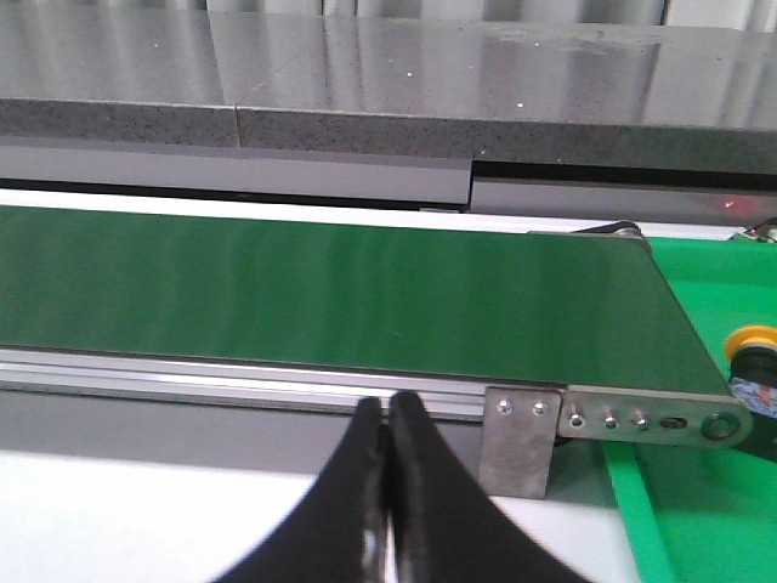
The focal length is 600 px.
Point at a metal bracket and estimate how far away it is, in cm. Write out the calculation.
Location: (522, 439)
Opposite edges: (482, 439), (552, 446)
Apparent size = √((552 - 482)² + (446 - 439)²) = 70 px
Real size ≈ 3.3 cm
Depth = focal length · real size / apparent size = 600 · 3.3 / 70 = 28.3 cm
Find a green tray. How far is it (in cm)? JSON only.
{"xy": [695, 511], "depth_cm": 29.6}
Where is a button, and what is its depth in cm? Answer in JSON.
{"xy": [753, 355], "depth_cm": 35.5}
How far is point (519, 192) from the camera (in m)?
0.58
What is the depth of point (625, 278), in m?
0.35
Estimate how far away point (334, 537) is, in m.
0.07
